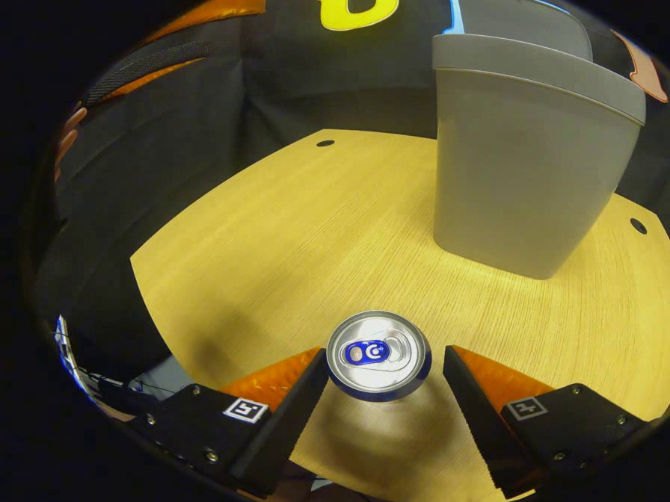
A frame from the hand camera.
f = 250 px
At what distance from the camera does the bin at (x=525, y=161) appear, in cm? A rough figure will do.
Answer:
Looks like 14 centimetres.
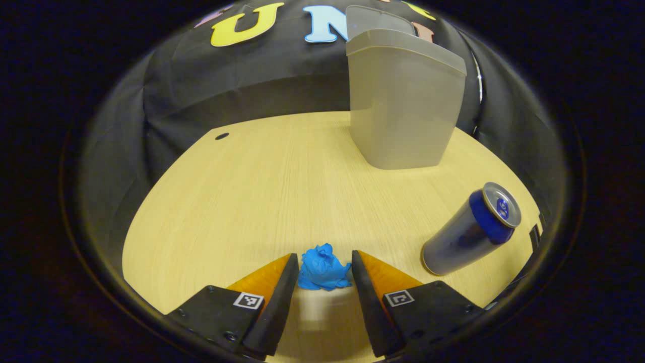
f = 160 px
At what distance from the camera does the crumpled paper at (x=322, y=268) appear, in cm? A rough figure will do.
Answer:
Looks like 12 centimetres.
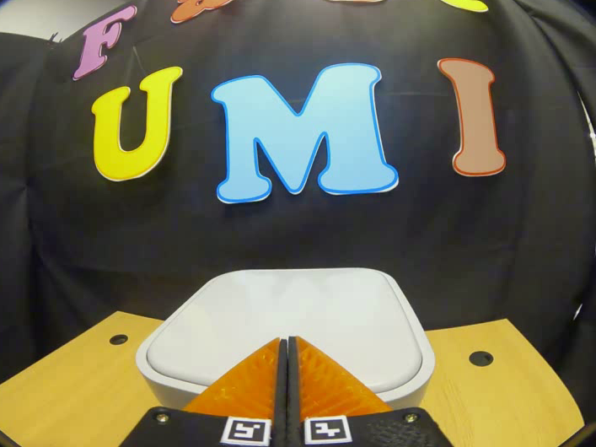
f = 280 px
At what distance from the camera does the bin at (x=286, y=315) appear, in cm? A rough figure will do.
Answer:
Looks like 21 centimetres.
